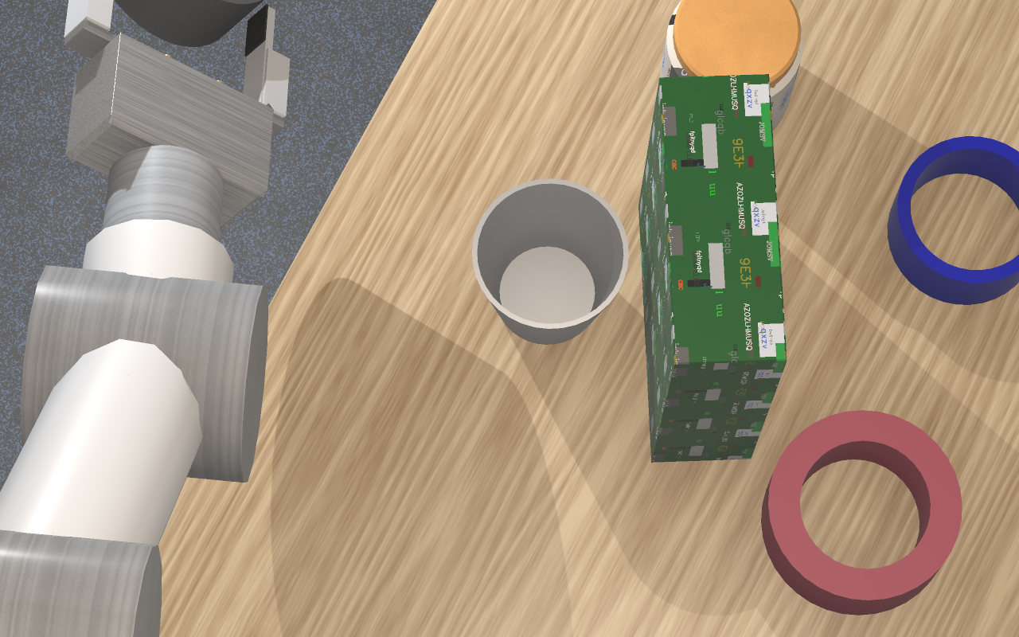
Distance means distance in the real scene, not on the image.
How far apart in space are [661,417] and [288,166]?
109.3 cm

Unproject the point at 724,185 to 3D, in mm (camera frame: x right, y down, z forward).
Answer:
(116, -71, 1719)

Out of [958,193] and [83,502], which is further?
[958,193]

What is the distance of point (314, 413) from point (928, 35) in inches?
17.67

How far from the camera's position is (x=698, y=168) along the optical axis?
1.722 metres

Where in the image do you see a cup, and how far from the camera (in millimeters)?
(549, 258), 1944 millimeters

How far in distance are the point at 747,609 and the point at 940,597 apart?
0.114 m

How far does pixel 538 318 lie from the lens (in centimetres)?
193.4

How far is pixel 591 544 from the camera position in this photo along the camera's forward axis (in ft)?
6.236

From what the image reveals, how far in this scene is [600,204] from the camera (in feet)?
6.132

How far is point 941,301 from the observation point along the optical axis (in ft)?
6.376

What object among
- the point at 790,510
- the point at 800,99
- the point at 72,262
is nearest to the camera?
the point at 790,510

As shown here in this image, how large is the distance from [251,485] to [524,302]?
7.80 inches

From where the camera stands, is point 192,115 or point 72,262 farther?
point 72,262

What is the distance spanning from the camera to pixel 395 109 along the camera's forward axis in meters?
1.973

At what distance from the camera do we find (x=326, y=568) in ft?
6.218

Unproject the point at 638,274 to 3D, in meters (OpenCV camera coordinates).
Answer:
(0.078, -0.027, 1.946)

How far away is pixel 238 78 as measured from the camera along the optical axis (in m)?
2.866

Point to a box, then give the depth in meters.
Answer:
(711, 267), 1.707 meters
